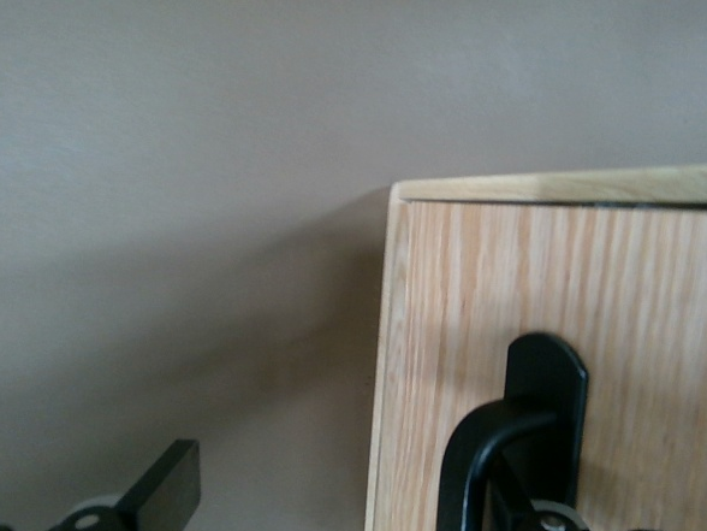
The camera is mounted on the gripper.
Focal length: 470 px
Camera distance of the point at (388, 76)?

38.9 centimetres

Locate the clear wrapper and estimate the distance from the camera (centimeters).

not in view

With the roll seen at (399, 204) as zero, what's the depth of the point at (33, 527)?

can't see any roll

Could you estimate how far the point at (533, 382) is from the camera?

22.6 centimetres

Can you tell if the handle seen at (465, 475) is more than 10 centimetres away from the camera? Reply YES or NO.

YES

